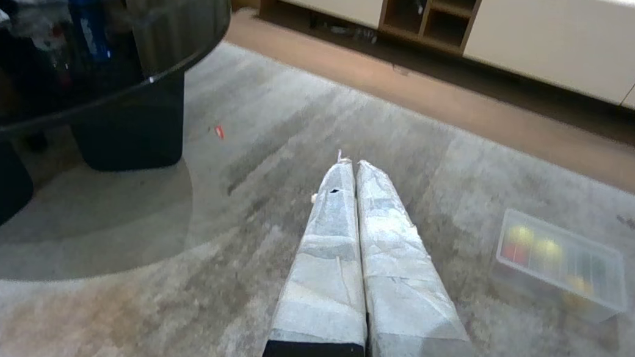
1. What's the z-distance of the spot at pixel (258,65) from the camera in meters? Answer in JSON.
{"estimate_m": 1.58}
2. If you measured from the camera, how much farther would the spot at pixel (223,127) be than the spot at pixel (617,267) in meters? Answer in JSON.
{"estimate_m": 0.36}
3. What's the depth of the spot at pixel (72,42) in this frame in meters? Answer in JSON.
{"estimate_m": 0.67}
